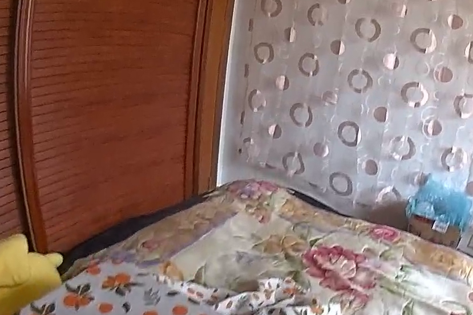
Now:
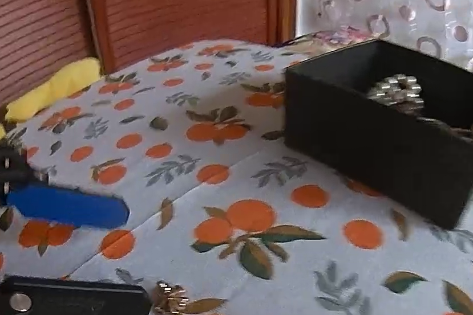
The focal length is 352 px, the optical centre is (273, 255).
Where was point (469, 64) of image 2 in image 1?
[379, 196]
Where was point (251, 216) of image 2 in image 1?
out of view
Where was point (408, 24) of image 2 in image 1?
[321, 160]
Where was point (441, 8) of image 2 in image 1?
[353, 144]
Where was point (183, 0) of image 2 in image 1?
[105, 162]
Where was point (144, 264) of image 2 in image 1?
out of view
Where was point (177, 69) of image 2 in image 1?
[85, 308]
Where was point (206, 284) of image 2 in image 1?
out of view
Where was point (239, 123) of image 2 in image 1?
out of view
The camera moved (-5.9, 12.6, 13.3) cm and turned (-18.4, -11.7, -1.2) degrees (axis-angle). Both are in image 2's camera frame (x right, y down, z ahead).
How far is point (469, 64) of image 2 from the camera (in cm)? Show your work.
Match in image 1: (379, 196)
Lens distortion: too large to triangulate
Depth ≈ 150.5 cm
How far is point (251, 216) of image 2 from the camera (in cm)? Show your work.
Match in image 1: out of view, so can't triangulate
Depth ≈ 18.8 cm
